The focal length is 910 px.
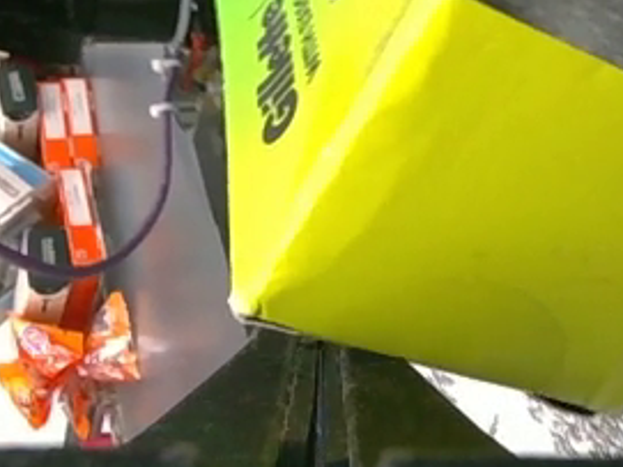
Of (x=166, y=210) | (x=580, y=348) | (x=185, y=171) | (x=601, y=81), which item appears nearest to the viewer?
(x=601, y=81)

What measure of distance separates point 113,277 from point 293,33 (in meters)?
0.695

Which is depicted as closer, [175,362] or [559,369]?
[559,369]

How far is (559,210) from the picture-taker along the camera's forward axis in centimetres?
9.6

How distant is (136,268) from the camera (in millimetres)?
716

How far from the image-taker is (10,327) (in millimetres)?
833

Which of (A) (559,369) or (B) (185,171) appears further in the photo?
(B) (185,171)

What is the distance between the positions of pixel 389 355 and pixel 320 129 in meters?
0.029

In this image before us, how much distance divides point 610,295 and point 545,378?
15 mm

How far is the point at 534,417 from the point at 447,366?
14.3cm

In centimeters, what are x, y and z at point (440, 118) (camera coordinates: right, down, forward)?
(1.3, -1.1, 8.9)

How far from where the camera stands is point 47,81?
0.862 meters

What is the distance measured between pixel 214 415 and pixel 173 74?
1.569 ft

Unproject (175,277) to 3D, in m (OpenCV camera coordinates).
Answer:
(-0.089, 0.028, 0.602)

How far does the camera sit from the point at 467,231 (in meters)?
0.098

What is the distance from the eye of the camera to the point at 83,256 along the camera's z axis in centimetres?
75.6

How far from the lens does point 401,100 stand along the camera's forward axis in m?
0.088

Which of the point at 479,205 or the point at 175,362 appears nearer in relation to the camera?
the point at 479,205

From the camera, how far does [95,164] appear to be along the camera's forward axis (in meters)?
0.822

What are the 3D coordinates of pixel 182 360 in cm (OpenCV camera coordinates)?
(-8.5, 8.2, 60.4)

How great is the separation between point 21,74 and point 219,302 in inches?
17.01

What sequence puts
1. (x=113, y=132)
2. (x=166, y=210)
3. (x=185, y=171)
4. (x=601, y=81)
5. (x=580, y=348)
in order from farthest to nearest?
(x=113, y=132) > (x=166, y=210) > (x=185, y=171) > (x=580, y=348) > (x=601, y=81)

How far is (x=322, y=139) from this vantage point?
96mm
